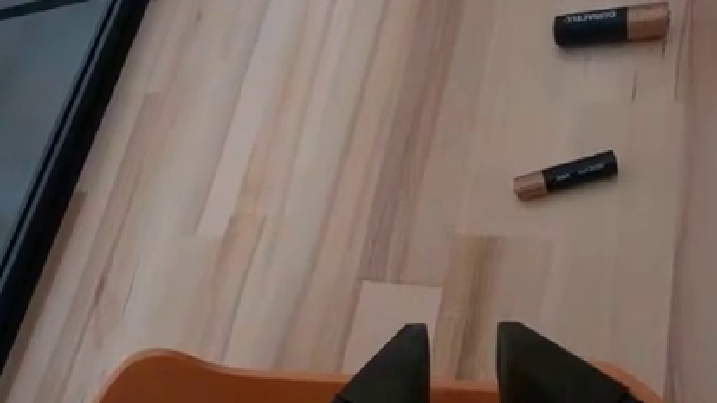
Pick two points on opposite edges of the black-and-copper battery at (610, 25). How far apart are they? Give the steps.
True span ≈ 4.8 cm
Edge pixels: (555, 32), (668, 19)
Span in the image = √((668 − 555)² + (32 − 19)²) = 114 px
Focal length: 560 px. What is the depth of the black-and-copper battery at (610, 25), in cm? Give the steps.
Depth = focal length × true span / span in the image = 560 × 4.8 / 114 = 23.6 cm
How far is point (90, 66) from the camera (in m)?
0.411
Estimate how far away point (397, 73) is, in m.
0.306
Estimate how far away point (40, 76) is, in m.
2.219
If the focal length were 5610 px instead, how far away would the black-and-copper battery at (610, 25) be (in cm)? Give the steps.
Depth = focal length × true span / span in the image = 5610 × 4.8 / 114 = 236.2 cm
